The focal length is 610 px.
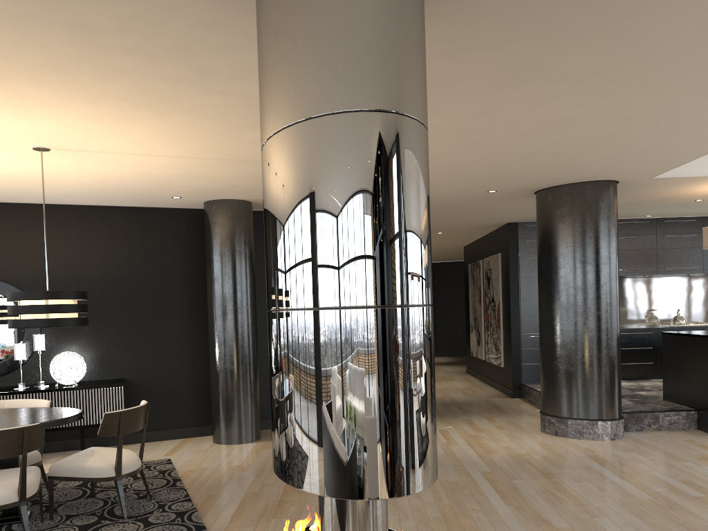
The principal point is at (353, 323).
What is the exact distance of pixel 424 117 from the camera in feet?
6.62

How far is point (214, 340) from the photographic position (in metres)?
6.85

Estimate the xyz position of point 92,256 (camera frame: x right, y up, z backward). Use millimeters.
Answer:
(-2936, 755, -6865)

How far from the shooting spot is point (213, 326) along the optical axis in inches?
269

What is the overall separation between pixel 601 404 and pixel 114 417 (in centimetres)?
481

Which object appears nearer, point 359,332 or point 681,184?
point 359,332

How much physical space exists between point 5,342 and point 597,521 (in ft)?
19.7

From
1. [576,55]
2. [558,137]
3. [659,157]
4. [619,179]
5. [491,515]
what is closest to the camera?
[576,55]

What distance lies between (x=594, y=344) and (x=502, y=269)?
11.8ft

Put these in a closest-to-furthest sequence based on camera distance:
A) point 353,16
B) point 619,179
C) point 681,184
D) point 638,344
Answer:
point 353,16 → point 619,179 → point 681,184 → point 638,344

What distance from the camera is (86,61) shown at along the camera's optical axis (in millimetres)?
2992

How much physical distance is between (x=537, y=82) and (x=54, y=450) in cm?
608

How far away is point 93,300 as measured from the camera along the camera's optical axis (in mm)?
6873

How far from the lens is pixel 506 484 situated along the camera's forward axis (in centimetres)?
501

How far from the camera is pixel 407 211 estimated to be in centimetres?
190

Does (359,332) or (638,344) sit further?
(638,344)

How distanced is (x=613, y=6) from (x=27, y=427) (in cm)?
398

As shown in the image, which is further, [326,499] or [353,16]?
[326,499]

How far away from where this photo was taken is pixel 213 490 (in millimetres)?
5096

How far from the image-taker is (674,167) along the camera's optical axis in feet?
19.3

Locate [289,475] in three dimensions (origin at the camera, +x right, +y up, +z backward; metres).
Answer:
(-0.22, -0.51, -2.06)

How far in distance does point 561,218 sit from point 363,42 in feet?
17.2

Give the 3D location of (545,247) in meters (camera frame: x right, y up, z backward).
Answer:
(2.12, 0.85, -6.78)
